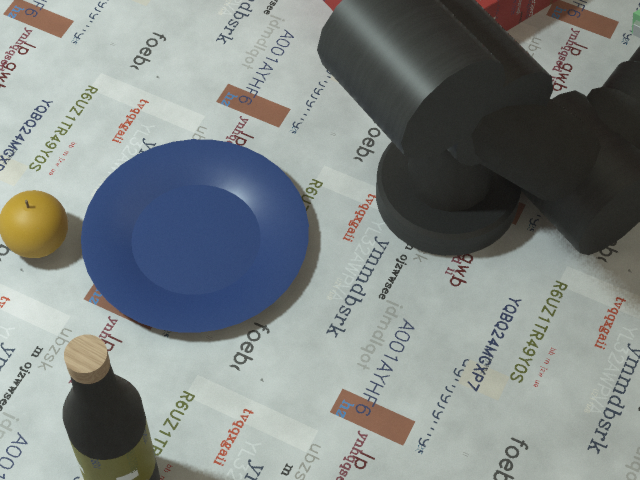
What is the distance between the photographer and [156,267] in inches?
51.37

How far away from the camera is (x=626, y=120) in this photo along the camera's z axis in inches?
50.42

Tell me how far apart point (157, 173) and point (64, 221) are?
0.348ft

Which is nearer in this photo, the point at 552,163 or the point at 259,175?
the point at 552,163

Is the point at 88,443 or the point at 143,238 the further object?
the point at 143,238

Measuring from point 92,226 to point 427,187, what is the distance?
1.000 feet

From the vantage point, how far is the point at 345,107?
1403 millimetres

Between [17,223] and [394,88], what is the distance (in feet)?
1.270

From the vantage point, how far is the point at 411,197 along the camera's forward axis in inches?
51.47

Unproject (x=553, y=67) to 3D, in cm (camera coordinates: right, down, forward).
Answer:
(23.0, -17.0, 142.9)

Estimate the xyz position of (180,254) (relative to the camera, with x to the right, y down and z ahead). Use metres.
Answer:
(-0.126, 0.013, 1.312)

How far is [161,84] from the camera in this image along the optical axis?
1418mm

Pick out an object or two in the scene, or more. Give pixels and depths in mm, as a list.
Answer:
- plate (194,235): 1323 mm

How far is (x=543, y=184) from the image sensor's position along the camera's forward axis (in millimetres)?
1237

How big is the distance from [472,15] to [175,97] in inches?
14.11

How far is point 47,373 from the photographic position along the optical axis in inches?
49.37

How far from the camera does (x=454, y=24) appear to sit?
3.596 feet

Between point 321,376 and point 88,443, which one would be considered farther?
point 321,376
